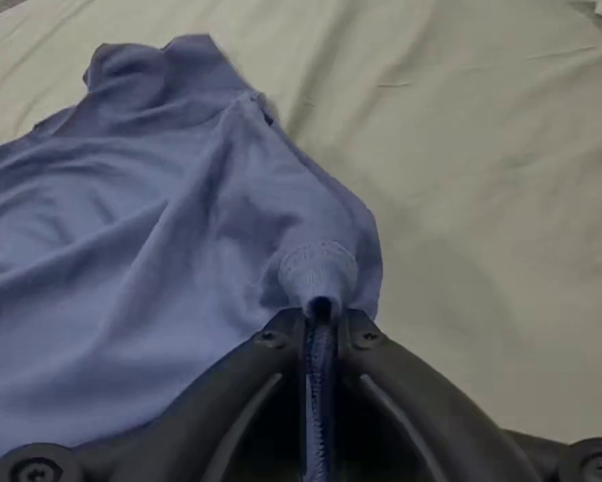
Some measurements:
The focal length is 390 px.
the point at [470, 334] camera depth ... 17.9 cm.
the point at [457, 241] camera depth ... 20.6 cm.
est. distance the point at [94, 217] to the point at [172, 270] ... 7.1 cm.
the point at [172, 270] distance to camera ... 18.3 cm.
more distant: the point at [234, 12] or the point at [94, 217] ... The point at [234, 12].
